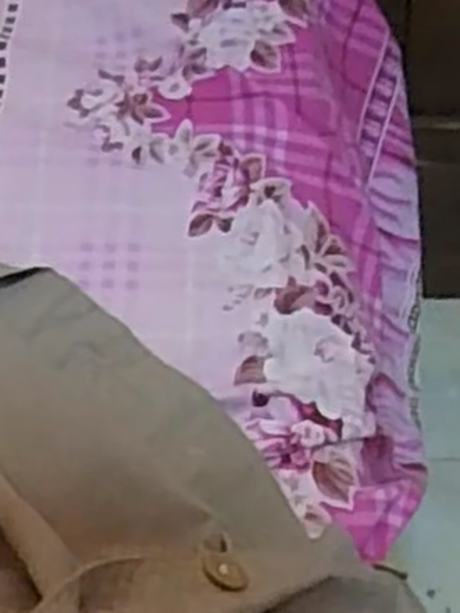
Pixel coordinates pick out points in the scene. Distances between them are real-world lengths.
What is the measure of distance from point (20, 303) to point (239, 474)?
139 mm

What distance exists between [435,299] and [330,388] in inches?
21.94

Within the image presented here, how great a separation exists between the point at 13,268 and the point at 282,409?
6.05 inches

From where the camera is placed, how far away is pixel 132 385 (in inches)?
18.38

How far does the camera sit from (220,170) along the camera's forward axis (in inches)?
21.25

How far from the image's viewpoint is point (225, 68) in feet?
1.848

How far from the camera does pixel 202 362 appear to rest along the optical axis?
0.479 meters

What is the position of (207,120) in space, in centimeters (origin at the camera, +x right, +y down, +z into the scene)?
(-1.2, -10.4, 55.5)

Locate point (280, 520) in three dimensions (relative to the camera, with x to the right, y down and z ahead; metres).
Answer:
(0.022, 0.094, 0.446)

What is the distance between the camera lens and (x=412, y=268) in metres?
0.683

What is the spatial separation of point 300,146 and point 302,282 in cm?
8.7

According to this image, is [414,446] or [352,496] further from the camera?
[414,446]

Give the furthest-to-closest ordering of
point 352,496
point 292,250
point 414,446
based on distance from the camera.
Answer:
point 414,446
point 292,250
point 352,496

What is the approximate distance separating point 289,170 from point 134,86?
10.4 centimetres

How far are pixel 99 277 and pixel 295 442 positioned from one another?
13.2cm

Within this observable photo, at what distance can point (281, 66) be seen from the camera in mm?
581

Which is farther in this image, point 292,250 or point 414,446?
point 414,446

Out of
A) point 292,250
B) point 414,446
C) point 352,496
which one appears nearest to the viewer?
point 352,496

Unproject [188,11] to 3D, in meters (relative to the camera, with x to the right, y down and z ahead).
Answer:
(-0.025, -0.178, 0.597)

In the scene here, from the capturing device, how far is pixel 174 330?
0.492 m

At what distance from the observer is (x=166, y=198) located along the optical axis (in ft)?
1.753

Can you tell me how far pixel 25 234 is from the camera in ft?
1.725
